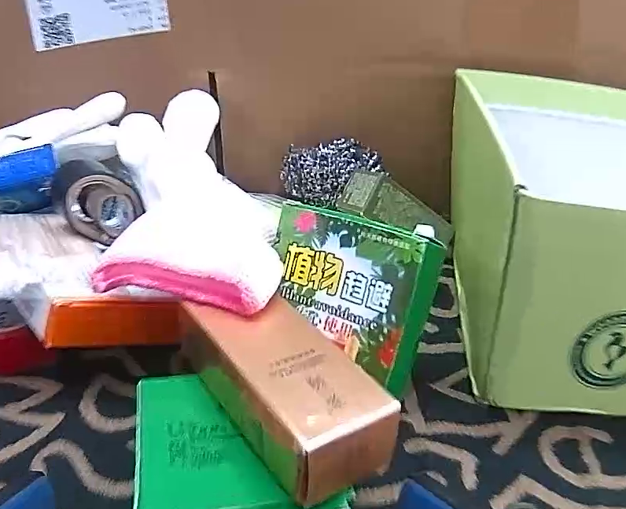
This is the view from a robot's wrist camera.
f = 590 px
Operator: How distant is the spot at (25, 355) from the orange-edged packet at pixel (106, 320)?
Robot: 0.047 m
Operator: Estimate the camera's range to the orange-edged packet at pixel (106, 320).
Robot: 0.202 m
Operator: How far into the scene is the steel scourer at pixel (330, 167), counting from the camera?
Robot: 0.301 m
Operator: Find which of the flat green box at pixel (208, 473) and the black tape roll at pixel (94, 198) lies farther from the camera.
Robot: the black tape roll
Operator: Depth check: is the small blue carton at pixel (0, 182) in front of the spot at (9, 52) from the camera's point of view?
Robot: yes
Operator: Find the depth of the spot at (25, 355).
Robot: 0.216 m
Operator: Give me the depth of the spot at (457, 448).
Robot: 0.187 m
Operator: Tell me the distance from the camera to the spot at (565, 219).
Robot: 0.164 m
